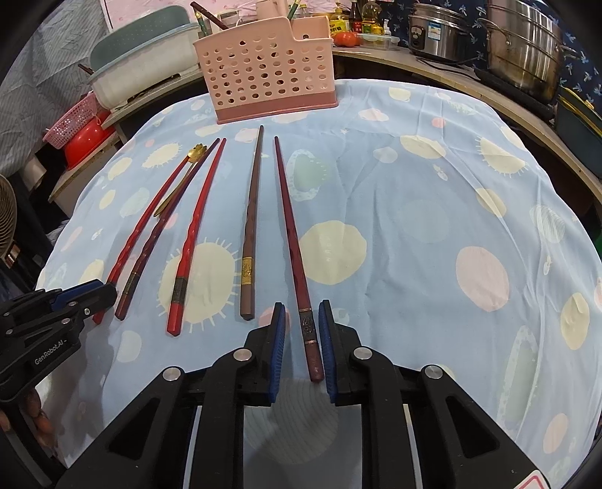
Based on this photo, what's the distance between the spot at pixel (291, 120) and the spot at pixel (108, 309) (cm)? Return JSON.
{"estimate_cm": 29.4}
I need the actual distance from the spot at pixel (172, 181) to the spot at pixel (131, 242), not the on-screen one. (Unit: cm) Return JSON.
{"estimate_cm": 8.8}
So how far is the spot at pixel (237, 230) from the spot at pixel (387, 149) (cm)? Return JSON.
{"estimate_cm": 16.3}
What is the distance between the camera and the spot at pixel (237, 230) (cm)? Return JSON.
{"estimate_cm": 17.1}
